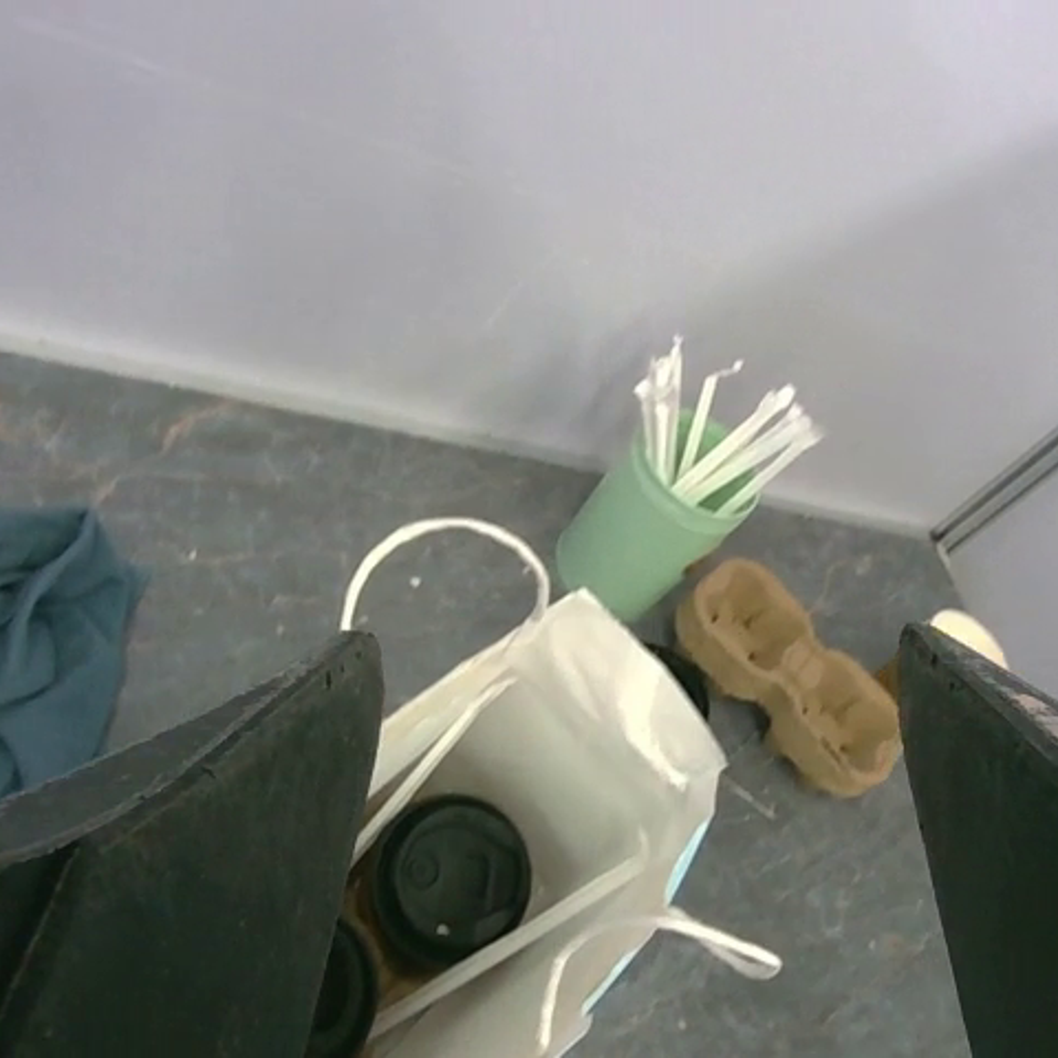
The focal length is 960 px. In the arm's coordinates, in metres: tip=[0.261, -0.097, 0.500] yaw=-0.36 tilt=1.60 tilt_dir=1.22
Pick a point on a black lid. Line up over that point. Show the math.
Black lid: at (455, 854)
Spot straight below the gripper: below the image
Offset right in the image ≈ 0.088 m
Offset up in the image ≈ 0.121 m
Image right, in the arm's axes = (cos(yaw), sin(yaw)) = (cos(-0.36), sin(-0.36)) = (0.936, -0.352)
Image up, in the arm's axes = (-sin(yaw), cos(yaw)) = (0.352, 0.936)
Move = offset right × image right + offset up × image up = 0.088 × (0.936, -0.352) + 0.121 × (0.352, 0.936) = (0.125, 0.082) m
Target = tip + move = (0.261, -0.097) + (0.125, 0.082) = (0.386, -0.015) m
Length of the move = √(0.125² + 0.082²) = 0.149 m
Lined up before the move (within 0.02 m)? 0.149 ≥ 0.02, so no
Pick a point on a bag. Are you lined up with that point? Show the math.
Bag: at (558, 728)
Spot straight below the gripper: below the image
Offset right in the image ≈ 0.116 m
Offset up in the image ≈ 0.170 m
Image right, in the arm's axes = (cos(yaw), sin(yaw)) = (cos(-0.36), sin(-0.36)) = (0.936, -0.352)
Image up, in the arm's axes = (-sin(yaw), cos(yaw)) = (0.352, 0.936)
Move = offset right × image right + offset up × image up = 0.116 × (0.936, -0.352) + 0.170 × (0.352, 0.936) = (0.168, 0.118) m
Target = tip + move = (0.261, -0.097) + (0.168, 0.118) = (0.429, 0.021) m
Length of the move = √(0.168² + 0.118²) = 0.205 m
Lined up (within 0.02 m)? 0.205 ≥ 0.02, so no
